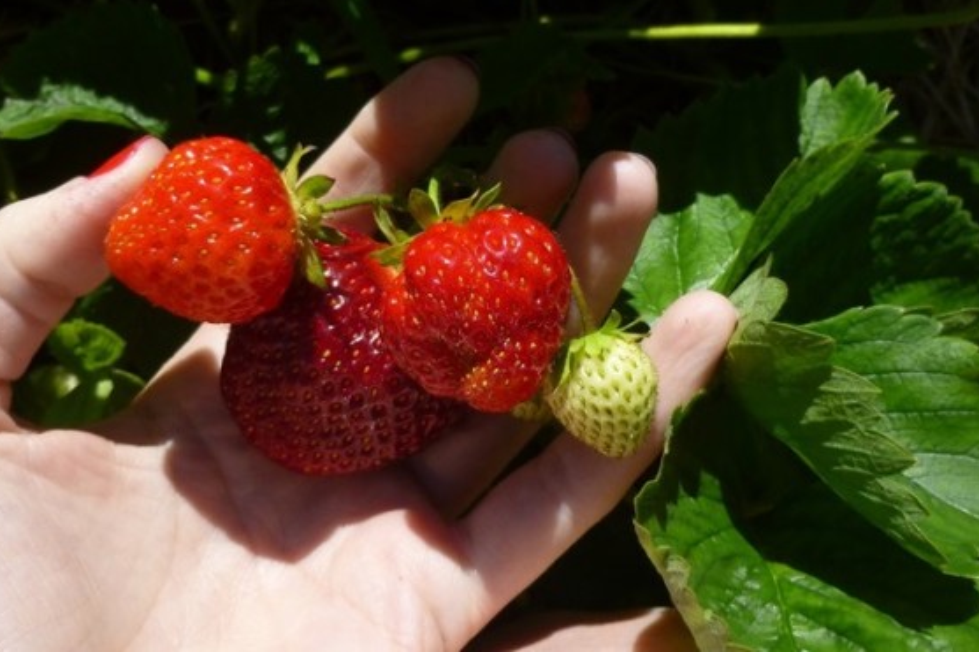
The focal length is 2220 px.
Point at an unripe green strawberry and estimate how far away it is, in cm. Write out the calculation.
Pixel: (605, 391)
Endpoints: (610, 315), (610, 456)
Apparent span = 456 - 315 = 141 px
Real span ~ 2.1 cm
Depth = focal length * real span / apparent span = 2220 * 2.1 / 141 = 33.1 cm
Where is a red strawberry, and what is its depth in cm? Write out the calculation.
Pixel: (329, 375)
Endpoints: (297, 282), (361, 470)
Apparent span = sqrt((361 - 297)**2 + (470 - 282)**2) = 199 px
Real span ~ 3.1 cm
Depth = focal length * real span / apparent span = 2220 * 3.1 / 199 = 34.6 cm
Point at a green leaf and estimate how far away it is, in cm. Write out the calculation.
Pixel: (828, 424)
Endpoints: (746, 327), (941, 561)
Apparent span = sqrt((941 - 746)**2 + (561 - 327)**2) = 305 px
Real span ~ 4.6 cm
Depth = focal length * real span / apparent span = 2220 * 4.6 / 305 = 33.5 cm
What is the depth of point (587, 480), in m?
0.351
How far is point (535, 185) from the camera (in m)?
0.360
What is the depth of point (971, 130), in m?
0.447
